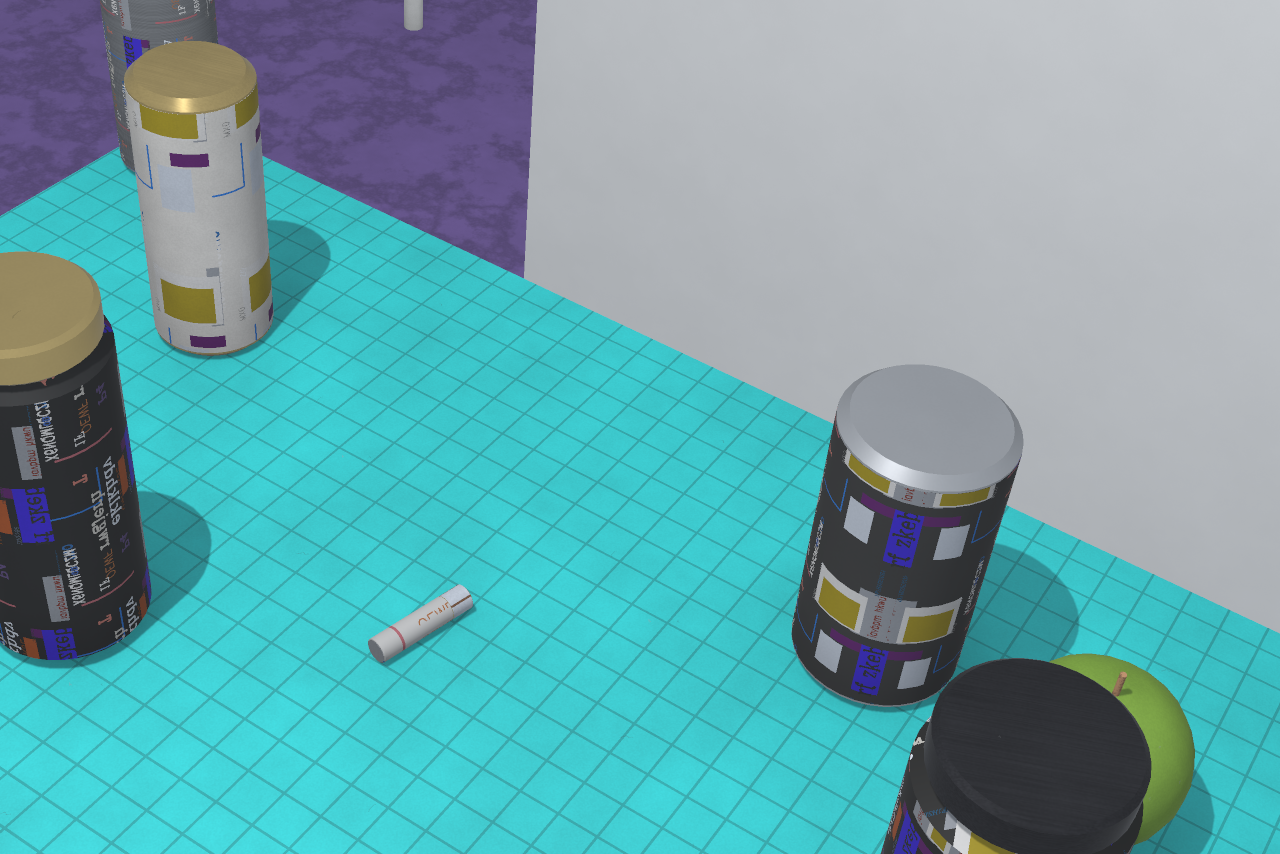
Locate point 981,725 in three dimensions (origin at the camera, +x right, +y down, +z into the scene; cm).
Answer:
(9.4, 8.2, 48.9)

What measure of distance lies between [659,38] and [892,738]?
654 mm

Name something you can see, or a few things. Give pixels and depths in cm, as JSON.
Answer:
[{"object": "battery", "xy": [420, 623], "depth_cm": 68.2}]

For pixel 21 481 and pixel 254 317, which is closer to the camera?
pixel 21 481

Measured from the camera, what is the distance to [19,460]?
591 mm

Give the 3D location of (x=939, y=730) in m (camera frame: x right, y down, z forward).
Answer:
(0.082, 0.083, 0.487)

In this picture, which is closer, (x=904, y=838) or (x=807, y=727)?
(x=904, y=838)

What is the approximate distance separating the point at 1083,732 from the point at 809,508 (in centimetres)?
27.9

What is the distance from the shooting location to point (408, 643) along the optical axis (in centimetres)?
67.9

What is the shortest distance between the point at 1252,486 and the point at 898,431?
59.7cm

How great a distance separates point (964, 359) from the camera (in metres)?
1.203

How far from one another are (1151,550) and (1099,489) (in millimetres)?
55

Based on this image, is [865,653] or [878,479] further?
[865,653]

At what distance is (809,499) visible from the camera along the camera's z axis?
2.508 feet

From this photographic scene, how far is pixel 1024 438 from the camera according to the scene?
47.70 inches

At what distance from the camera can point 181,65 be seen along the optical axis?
730mm

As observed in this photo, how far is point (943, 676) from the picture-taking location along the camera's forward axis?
679mm

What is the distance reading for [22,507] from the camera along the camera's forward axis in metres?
0.606
